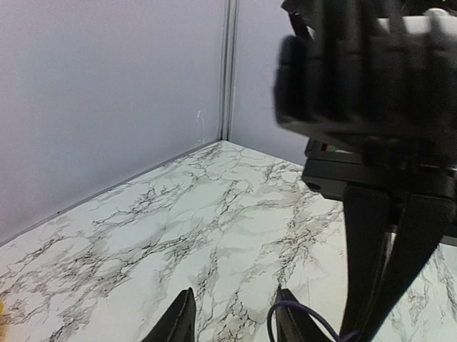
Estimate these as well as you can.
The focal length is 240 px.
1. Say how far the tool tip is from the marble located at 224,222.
about 31.2 cm
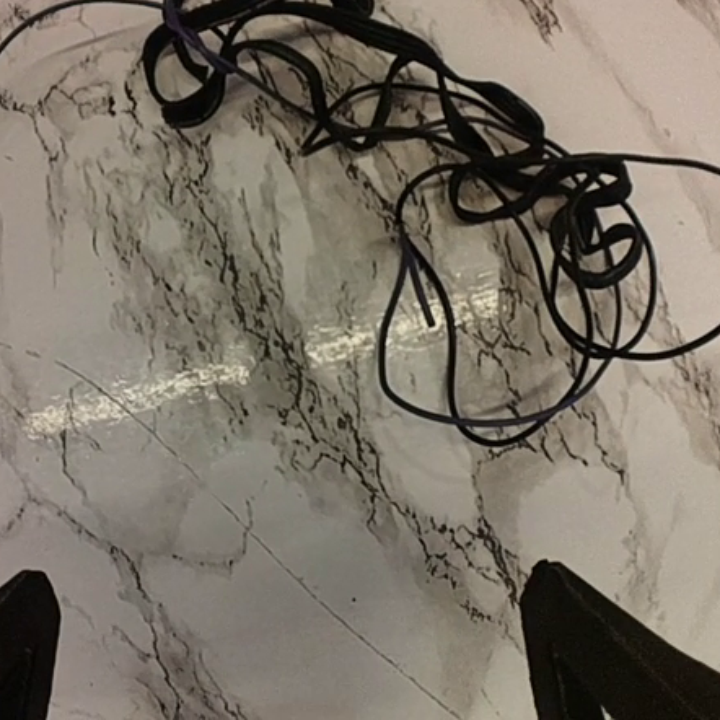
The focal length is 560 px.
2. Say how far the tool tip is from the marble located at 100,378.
about 9.1 cm
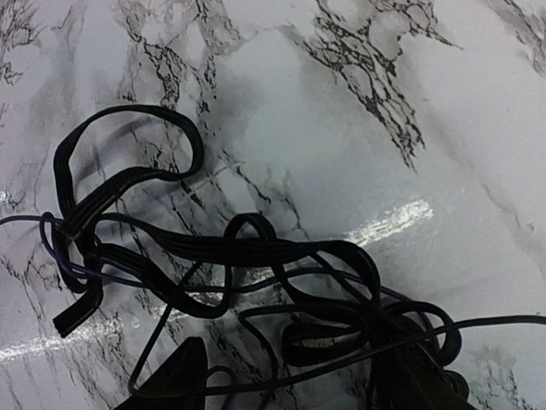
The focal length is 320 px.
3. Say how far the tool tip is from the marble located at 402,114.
about 9.0 cm
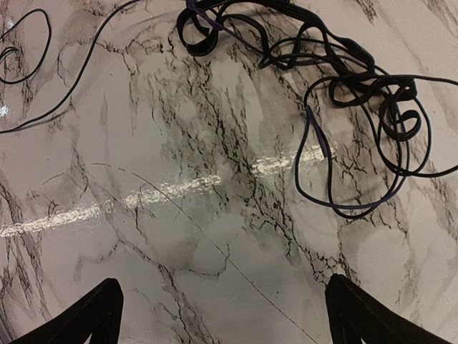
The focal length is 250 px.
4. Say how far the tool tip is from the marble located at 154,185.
about 7.5 cm
